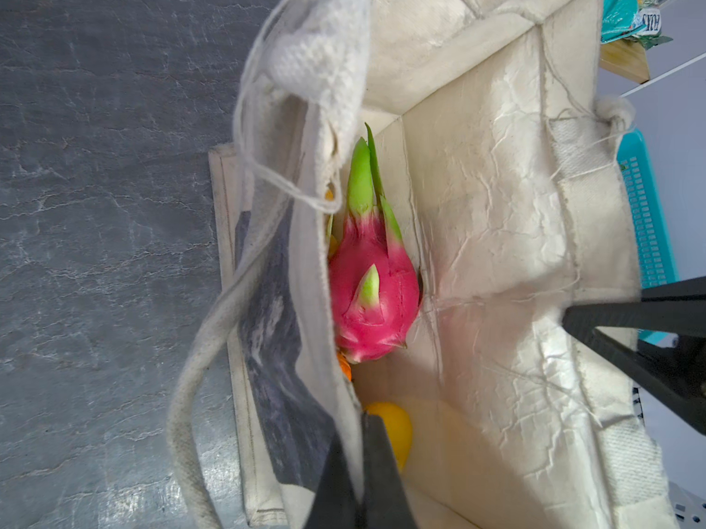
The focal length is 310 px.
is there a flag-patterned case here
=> No
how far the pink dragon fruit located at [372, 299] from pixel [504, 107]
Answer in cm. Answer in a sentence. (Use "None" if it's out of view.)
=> The real-world distance between the pink dragon fruit located at [372, 299] and pixel [504, 107] is approximately 15.3 cm.
